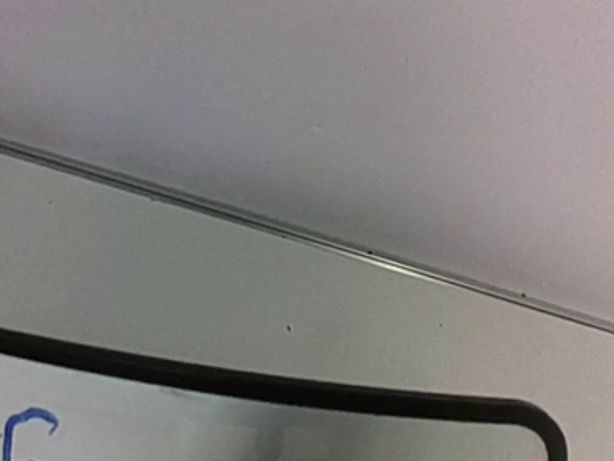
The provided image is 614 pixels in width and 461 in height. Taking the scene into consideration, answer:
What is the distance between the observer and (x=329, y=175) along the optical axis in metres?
0.507

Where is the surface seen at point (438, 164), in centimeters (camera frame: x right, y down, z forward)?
(11.1, -5.5, 46.9)

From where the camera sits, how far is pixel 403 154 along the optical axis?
473mm

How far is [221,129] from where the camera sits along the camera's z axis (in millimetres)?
510

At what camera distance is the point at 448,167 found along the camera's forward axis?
18.41 inches

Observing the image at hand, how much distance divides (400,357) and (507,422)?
0.952 ft

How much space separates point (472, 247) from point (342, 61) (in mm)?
204

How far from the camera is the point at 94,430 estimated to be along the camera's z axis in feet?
0.425

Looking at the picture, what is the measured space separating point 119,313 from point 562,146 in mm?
371

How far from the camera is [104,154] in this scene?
22.36 inches

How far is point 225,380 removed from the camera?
13.2 centimetres

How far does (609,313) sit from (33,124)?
0.636 m

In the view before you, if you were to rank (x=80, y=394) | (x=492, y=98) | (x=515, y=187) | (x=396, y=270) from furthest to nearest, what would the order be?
(x=396, y=270), (x=515, y=187), (x=492, y=98), (x=80, y=394)

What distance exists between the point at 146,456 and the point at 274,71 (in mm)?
382

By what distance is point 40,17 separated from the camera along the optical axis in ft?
1.616

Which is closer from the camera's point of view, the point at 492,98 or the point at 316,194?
the point at 492,98

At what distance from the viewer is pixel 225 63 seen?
0.471 metres

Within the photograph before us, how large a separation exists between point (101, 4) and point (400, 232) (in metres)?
0.346

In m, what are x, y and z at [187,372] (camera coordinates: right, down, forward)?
(-0.028, 0.034, 0.131)

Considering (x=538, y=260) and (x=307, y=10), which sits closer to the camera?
(x=307, y=10)

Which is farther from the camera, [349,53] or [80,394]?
[349,53]

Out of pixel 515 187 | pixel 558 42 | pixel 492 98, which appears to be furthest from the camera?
pixel 515 187

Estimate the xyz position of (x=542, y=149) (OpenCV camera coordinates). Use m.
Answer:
(0.191, -0.065, 0.433)
